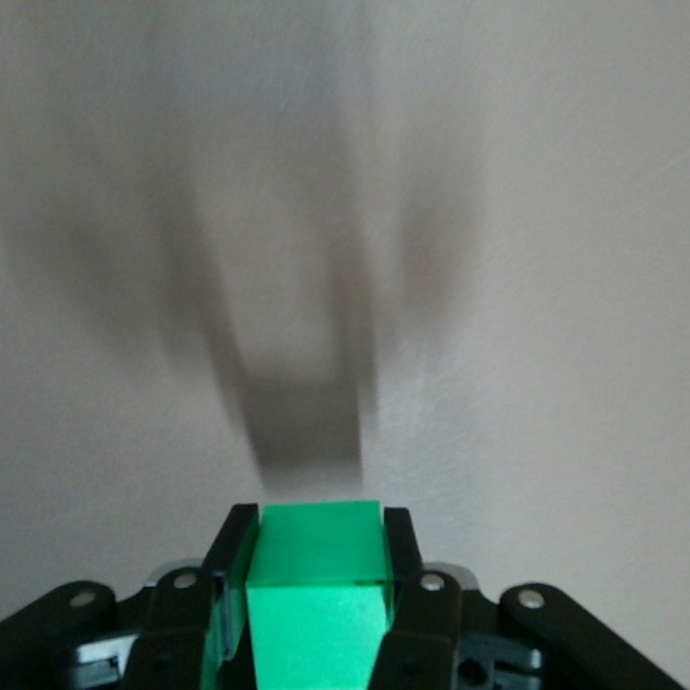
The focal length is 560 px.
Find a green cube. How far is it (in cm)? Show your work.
Position in the image: (318, 581)
Opposite edges: (247, 595), (388, 595)
Size in pixels = 388 - 247 = 141 px
Actual size ~ 3.0 cm
Depth = focal length * actual size / size in pixels = 560 * 3.0 / 141 = 11.9 cm
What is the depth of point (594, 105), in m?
0.146
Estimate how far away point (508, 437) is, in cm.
18.8
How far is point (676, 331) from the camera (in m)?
0.172
